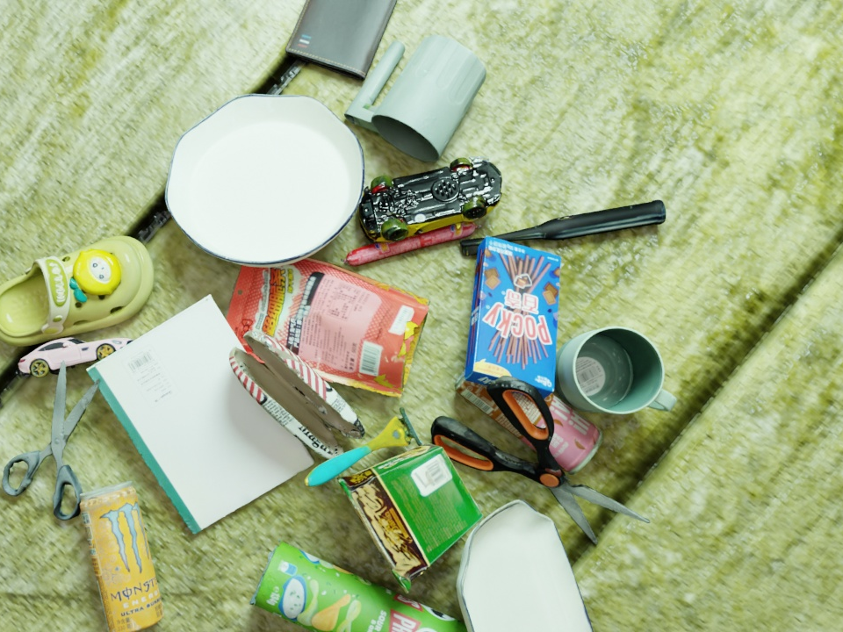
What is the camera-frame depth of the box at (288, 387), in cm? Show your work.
Edges: (244, 336), (362, 436)
Real size parallel to the image plane ≈ 15.7 cm
Size in the image = √((362 − 244)² + (436 − 336)²) = 155 px
Focal length ≈ 810 px
Distance = focal length × real size / size in the image = 810 × 15.7 / 155 = 82.0 cm
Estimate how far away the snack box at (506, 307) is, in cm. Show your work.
Edges: (500, 238), (484, 385)
Real size parallel to the image plane ≈ 14.9 cm
Size in the image = √((500 − 484)² + (385 − 238)²) = 148 px
Distance = focal length × real size / size in the image = 810 × 14.9 / 148 = 81.5 cm
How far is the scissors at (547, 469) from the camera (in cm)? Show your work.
Edges: (433, 421), (648, 522)
Real size parallel to the image plane ≈ 23.7 cm
Size in the image = √((648 − 433)² + (522 − 421)²) = 238 px
Distance = focal length × real size / size in the image = 810 × 23.7 / 238 = 80.7 cm
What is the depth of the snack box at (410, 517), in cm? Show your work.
Edges: (342, 476), (409, 588)
Real size parallel to the image plane ≈ 12.8 cm
Size in the image = √((409 − 342)² + (588 − 476)²) = 131 px
Distance = focal length × real size / size in the image = 810 × 12.8 / 131 = 79.1 cm
